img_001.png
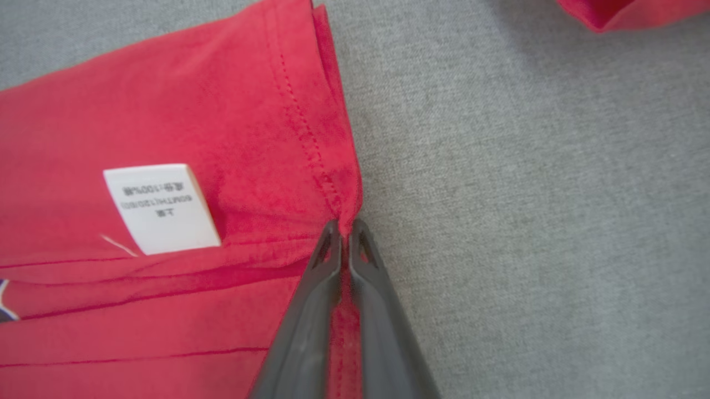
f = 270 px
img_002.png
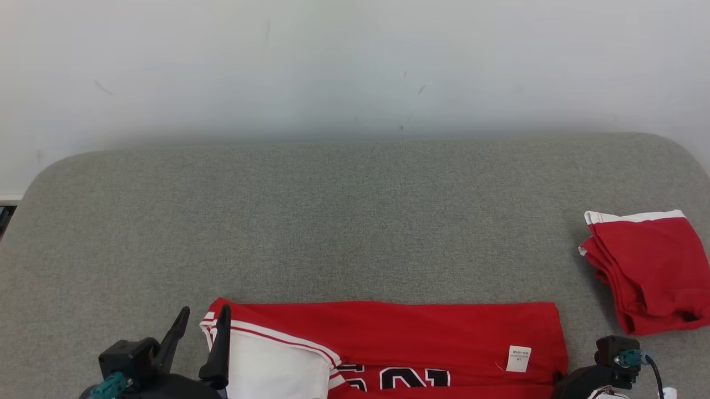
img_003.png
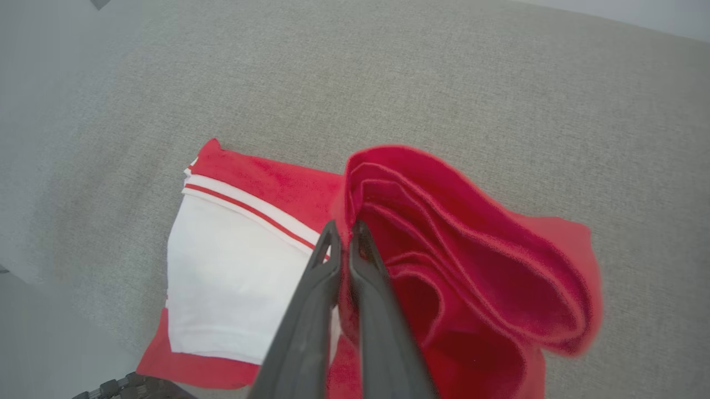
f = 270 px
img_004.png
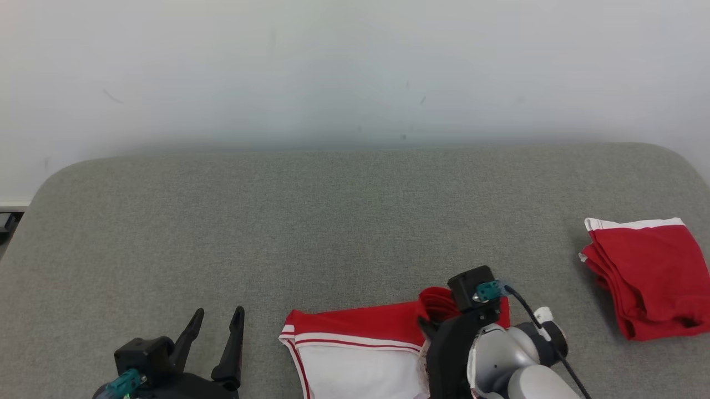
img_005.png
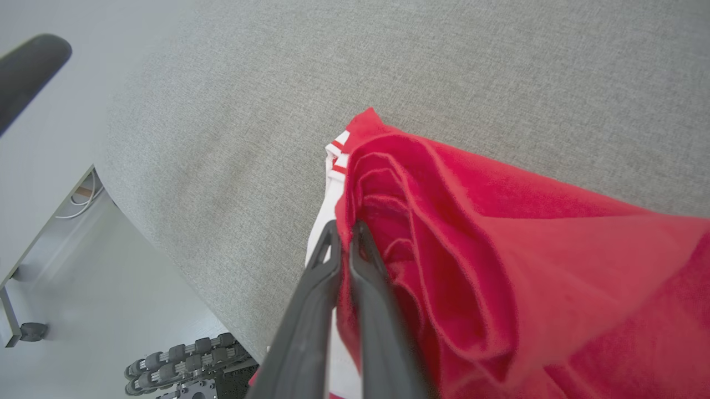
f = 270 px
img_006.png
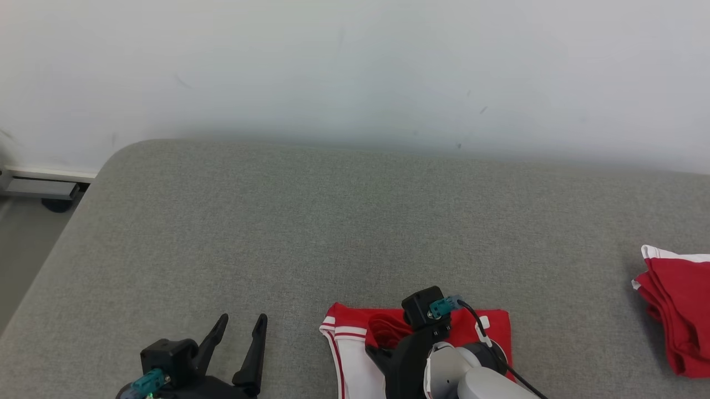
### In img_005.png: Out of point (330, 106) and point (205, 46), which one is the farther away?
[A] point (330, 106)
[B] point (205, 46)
B

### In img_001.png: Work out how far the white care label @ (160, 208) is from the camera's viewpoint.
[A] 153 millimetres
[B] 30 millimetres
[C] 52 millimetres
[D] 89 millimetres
D

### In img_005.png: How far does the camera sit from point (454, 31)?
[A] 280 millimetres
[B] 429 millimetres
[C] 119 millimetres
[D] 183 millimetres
D

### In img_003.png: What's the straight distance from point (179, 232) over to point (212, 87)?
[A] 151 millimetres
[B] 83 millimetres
A

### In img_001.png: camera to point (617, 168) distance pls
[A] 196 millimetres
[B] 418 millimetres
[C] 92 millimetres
C

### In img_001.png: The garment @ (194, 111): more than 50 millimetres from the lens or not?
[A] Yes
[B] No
A

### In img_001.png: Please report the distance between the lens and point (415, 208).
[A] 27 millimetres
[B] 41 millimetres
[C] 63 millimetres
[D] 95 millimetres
D

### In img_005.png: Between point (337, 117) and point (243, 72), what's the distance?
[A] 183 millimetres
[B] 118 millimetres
B

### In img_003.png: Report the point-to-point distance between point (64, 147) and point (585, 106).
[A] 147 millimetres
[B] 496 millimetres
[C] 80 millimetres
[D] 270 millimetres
B

